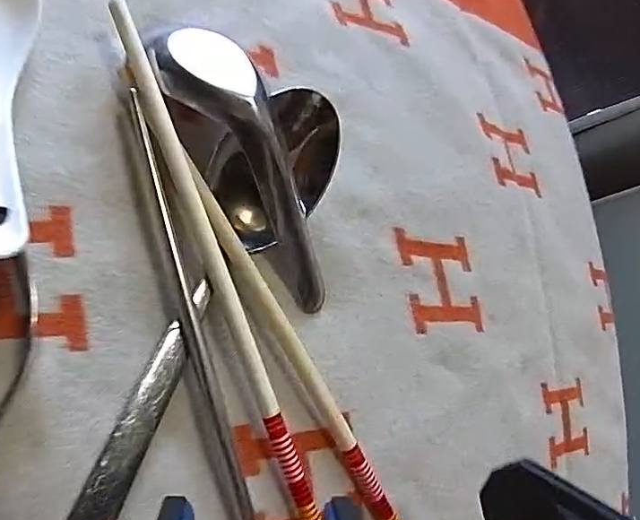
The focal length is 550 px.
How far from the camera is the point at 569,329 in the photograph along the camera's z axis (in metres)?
0.299

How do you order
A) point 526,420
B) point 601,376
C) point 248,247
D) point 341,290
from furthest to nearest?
point 601,376 > point 526,420 > point 341,290 > point 248,247

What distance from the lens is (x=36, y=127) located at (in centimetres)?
15.6

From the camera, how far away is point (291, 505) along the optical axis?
6.68 inches

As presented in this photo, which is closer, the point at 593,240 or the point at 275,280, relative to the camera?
the point at 275,280

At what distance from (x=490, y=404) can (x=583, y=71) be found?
61.4 cm

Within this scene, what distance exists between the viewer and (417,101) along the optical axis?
0.878 feet

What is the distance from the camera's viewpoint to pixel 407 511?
19.7cm

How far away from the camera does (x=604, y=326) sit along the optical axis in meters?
0.329

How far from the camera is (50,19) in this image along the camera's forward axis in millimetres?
169

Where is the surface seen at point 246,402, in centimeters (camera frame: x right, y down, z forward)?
(-2.3, 4.5, 17.1)

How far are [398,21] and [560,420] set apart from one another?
9.11 inches

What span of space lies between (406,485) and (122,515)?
11.1 cm

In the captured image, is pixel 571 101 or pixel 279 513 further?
pixel 571 101

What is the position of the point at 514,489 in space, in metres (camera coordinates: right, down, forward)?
(0.052, 0.056, 0.128)

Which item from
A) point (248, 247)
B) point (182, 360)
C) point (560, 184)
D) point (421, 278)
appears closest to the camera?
point (182, 360)

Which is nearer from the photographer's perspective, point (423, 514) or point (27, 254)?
point (27, 254)

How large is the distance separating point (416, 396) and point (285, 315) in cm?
6.7

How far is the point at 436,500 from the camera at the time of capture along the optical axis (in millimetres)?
207

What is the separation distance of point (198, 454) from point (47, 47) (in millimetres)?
148

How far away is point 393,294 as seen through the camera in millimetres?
221

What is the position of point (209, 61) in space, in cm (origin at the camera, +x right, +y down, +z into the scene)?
(-3.5, -6.9, 17.7)
